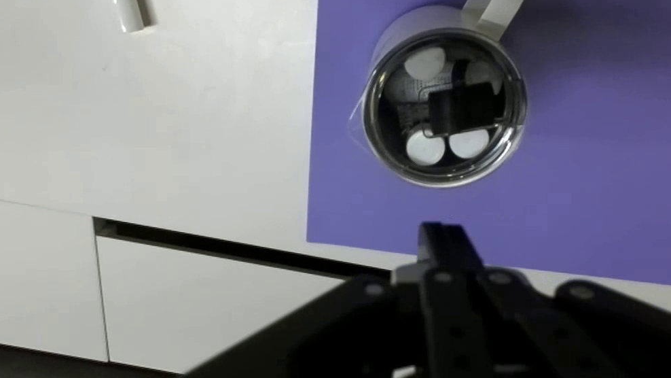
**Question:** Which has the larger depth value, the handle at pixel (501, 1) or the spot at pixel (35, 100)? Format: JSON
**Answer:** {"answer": "spot at pixel (35, 100)"}

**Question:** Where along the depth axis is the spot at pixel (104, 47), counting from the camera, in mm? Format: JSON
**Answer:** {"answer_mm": 366}

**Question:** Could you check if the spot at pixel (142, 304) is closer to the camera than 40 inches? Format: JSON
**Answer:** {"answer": true}

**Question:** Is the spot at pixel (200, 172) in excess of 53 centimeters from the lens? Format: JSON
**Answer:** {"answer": false}

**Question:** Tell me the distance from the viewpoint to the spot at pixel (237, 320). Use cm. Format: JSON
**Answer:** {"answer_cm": 47.3}

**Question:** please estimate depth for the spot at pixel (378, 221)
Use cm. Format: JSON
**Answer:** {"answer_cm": 40.7}

